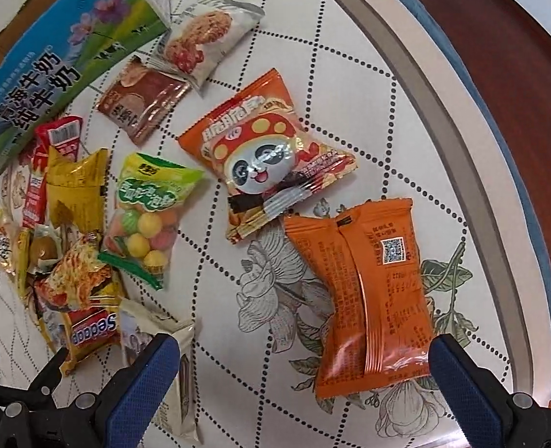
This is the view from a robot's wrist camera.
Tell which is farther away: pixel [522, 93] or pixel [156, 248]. Pixel [522, 93]
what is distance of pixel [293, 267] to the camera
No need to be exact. 171 mm
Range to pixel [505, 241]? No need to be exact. 140 mm
